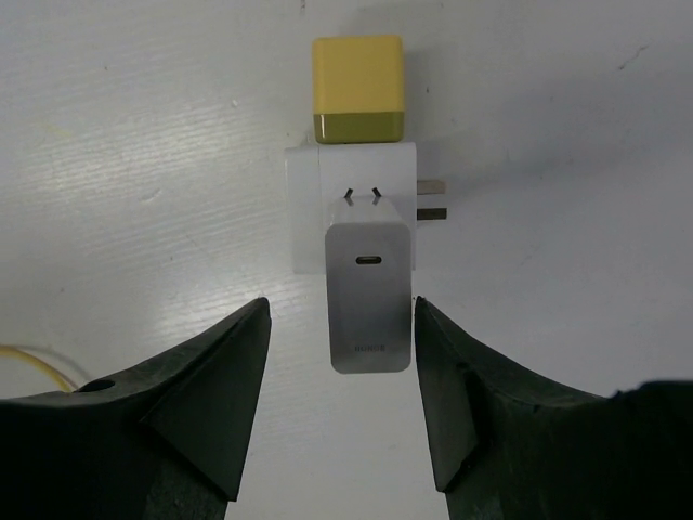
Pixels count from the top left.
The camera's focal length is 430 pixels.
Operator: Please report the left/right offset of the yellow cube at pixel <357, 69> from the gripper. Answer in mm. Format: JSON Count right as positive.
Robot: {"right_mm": 6}
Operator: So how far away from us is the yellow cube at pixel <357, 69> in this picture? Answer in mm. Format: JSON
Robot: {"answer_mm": 182}
